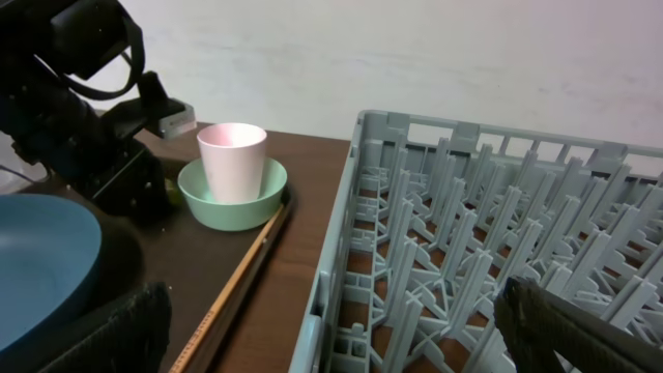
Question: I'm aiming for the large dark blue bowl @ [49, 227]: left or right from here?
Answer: I'm going with left.

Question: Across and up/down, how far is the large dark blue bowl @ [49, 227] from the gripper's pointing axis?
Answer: Move the gripper 266 mm left and 96 mm down.

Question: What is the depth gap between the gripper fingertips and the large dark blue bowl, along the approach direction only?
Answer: About 197 mm along the axis.

